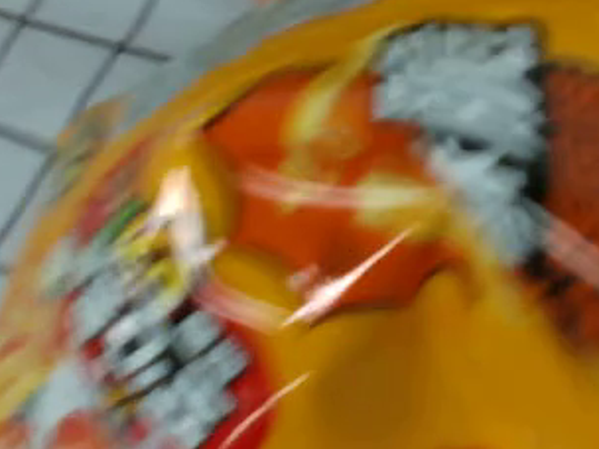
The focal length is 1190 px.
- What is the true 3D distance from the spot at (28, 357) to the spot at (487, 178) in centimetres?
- 10.1 cm
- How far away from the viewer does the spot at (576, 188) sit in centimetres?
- 18.3 cm
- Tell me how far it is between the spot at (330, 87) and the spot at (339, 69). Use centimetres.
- 0.4 cm
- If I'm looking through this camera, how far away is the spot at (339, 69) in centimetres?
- 21.9 cm
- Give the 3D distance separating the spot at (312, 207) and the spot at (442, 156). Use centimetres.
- 2.6 cm
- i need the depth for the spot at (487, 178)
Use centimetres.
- 19.4 cm
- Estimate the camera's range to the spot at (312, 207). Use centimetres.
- 21.1 cm
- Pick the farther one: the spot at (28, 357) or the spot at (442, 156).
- the spot at (28, 357)
